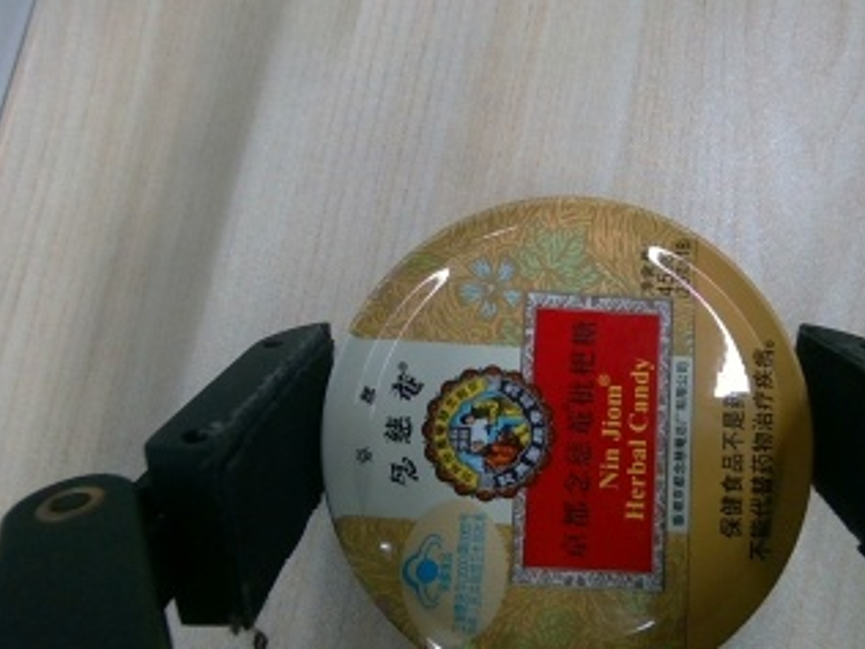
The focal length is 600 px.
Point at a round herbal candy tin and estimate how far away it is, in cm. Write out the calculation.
Pixel: (567, 423)
Endpoints: (327, 421), (808, 421)
Size in pixels = 808 - 327 = 481 px
True size: about 6.1 cm
Distance from the camera = focal length * true size / size in pixels = 600 * 6.1 / 481 = 7.6 cm
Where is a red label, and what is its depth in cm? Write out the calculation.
Pixel: (592, 499)
Endpoints: (588, 572), (601, 312)
Size in pixels = sqrt((601 - 588)^2 + (572 - 312)^2) = 260 px
True size: about 3.6 cm
Distance from the camera = focal length * true size / size in pixels = 600 * 3.6 / 260 = 8.3 cm
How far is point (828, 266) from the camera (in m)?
0.112
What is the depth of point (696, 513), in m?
0.083
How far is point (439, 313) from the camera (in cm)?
7.5
